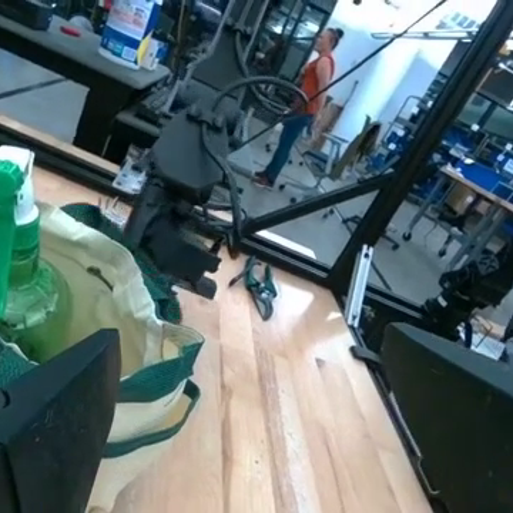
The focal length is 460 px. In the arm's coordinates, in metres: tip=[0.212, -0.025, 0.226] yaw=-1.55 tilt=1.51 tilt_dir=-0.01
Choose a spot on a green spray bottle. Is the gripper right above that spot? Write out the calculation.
Green spray bottle: pixel (12, 250)
Spot straight below the gripper: below the picture
Gap right in the picture ≈ -0.086 m
Gap up in the picture ≈ 0.120 m
Picture right, in the arm's axes = (cos(yaw), sin(yaw)) = (cos(-1.55), sin(-1.55)) = (0.021, -1.000)
Picture up, in the arm's axes = (-sin(yaw), cos(yaw)) = (1.000, 0.021)
Move = gap right * picture right + gap up * picture up = -0.086 * (0.021, -1.000) + 0.120 * (1.000, 0.021) = (0.118, 0.089) m
New position = tip + move = (0.212, -0.025) + (0.118, 0.089) = (0.330, 0.064) m
Distance to move = sqrt(0.118^2 + 0.089^2) = 0.148 m
Lined up (within 0.02 m)? 0.148 >= 0.02, so no
